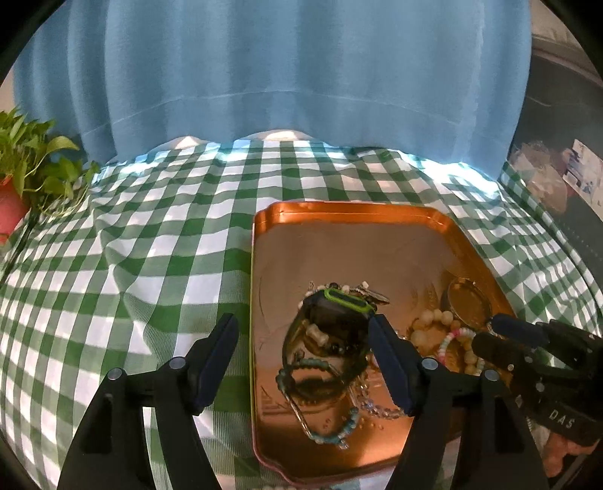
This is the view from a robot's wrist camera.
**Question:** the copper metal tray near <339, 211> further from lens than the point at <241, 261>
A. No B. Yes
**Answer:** B.

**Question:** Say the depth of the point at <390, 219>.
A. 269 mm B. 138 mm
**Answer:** A.

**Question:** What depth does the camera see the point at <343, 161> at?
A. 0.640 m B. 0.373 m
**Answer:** B.

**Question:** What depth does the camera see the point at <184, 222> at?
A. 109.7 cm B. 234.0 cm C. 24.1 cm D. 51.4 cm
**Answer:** C.

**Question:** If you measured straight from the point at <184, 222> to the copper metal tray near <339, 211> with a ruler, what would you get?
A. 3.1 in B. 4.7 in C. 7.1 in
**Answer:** C.

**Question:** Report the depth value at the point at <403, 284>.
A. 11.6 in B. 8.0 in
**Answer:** B.

